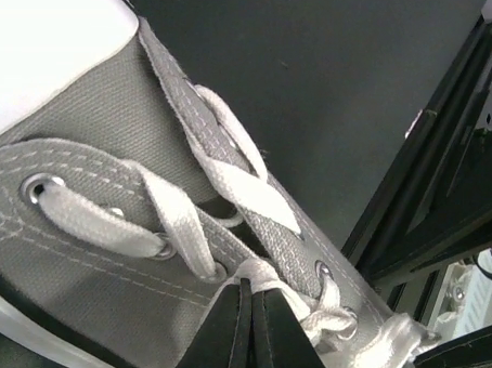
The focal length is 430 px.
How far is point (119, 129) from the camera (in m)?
0.102
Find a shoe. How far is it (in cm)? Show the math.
Pixel: (87, 192)
Opposite edges: (0, 330), (231, 113)
Span in the image = sqrt((231 - 0)^2 + (330 - 113)^2) = 317 px
Physical span: about 7.8 cm
Distance from the camera = focal length * physical span / span in the image = 430 * 7.8 / 317 = 10.6 cm
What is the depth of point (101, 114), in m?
0.100
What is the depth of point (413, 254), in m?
0.140
